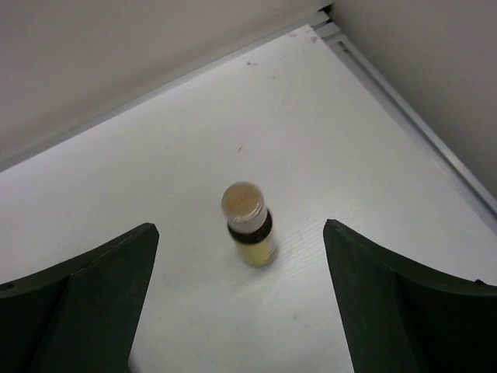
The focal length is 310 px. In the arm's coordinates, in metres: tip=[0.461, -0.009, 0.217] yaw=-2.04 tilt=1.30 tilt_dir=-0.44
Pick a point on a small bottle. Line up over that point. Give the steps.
Small bottle: at (249, 217)
Going straight down, the gripper lands at: (268, 282)
Error right in the picture ≈ 0.000 m
Error up in the picture ≈ 0.020 m
Picture right, in the arm's axes = (cos(yaw), sin(yaw)) = (cos(-2.04), sin(-2.04)) = (-0.452, -0.892)
Picture up, in the arm's axes = (-sin(yaw), cos(yaw)) = (0.892, -0.452)
Move = error right × picture right + error up × picture up = 0.000 × (-0.452, -0.892) + 0.020 × (0.892, -0.452) = (0.018, -0.009) m
Goal = tip + move = (0.461, -0.009) + (0.018, -0.009) = (0.479, -0.018) m
Length of the move = √(0.018² + (-0.009)²) = 0.02012 m
Lined up already (within 0.02 m)? 0.02012 ≥ 0.02, so no
